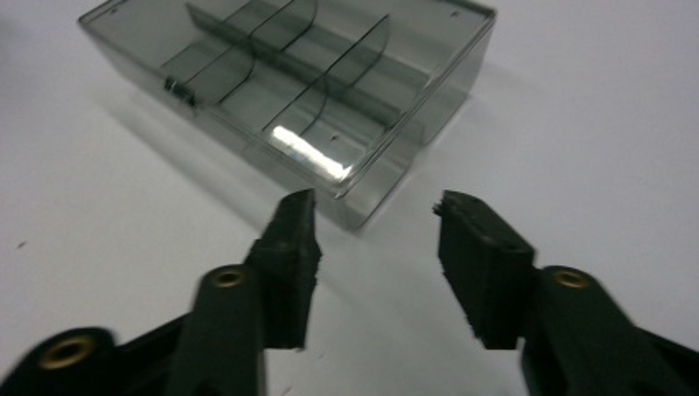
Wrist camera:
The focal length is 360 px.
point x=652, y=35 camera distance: 0.227 metres
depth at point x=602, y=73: 0.214 metres
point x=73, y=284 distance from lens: 0.169 metres
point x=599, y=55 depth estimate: 0.222 metres
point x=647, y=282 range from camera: 0.152 metres
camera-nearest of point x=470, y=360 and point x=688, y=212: point x=470, y=360
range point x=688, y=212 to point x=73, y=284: 0.292 metres
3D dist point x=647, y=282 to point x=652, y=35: 0.172 metres
